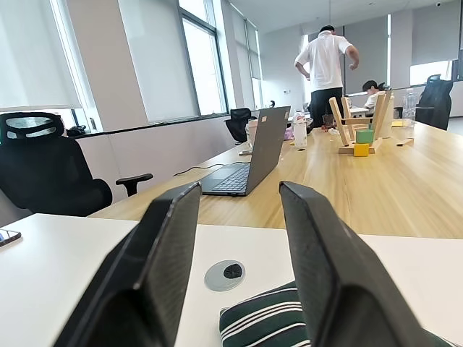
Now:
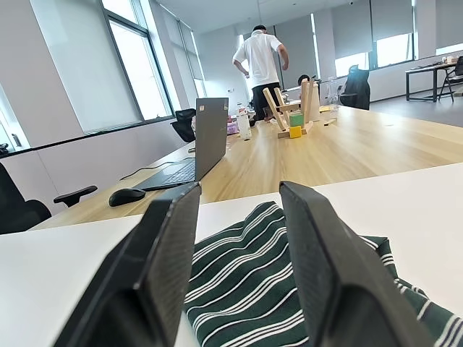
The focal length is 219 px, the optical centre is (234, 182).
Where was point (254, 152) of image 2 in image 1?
[310, 167]
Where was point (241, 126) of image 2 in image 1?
[298, 134]
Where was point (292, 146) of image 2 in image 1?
[357, 167]
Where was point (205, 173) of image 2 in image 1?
[256, 184]
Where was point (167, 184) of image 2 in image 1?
[217, 191]
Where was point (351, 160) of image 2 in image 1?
[436, 200]
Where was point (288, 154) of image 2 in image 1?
[352, 177]
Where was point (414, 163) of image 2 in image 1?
out of view
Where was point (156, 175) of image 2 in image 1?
[207, 177]
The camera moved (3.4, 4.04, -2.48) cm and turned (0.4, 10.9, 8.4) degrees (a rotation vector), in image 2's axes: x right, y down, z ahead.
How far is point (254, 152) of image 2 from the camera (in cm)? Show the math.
Same point in image 1: (310, 167)
Lens distortion: small
Corrected for the turn = (310, 167) rotated by (-0.4, -10.9, -8.4) degrees = (263, 162)
Disparity in y = 162 - 152 = 10 px
Pixels from centre = 162 - 182 = -20 px
Depth = (focal length · move down - pixels from centre · move ahead) / disparity = (219 · 4.04 - (-20) · (-2.48)) / 10 = (884.76 - 49.6) / 10 = 835.16 / 10 = 83.5 cm
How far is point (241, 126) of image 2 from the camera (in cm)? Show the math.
Same point in image 1: (298, 134)
Lens distortion: small
Corrected for the turn = (298, 134) rotated by (-0.4, -10.9, -8.4) degrees = (248, 132)
Disparity in x = 248 - 241 = 7 px, too small to triangulate
Estimated depth ≈ 119.3 cm
